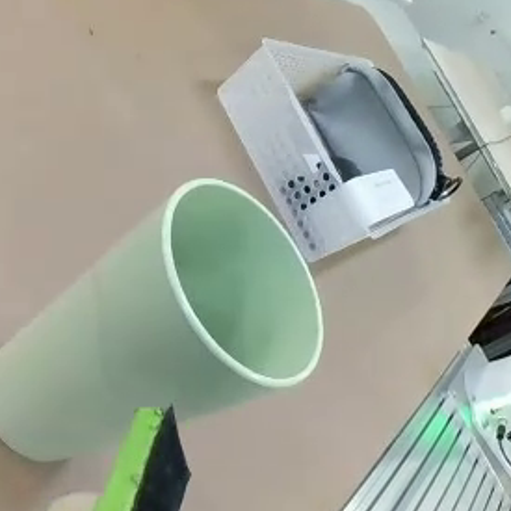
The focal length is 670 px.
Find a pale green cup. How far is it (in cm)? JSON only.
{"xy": [214, 249], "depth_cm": 29.9}
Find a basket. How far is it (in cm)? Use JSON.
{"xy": [264, 91], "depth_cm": 61.5}
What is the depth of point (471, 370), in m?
1.130
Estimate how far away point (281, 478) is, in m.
0.455
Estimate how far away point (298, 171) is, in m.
0.612
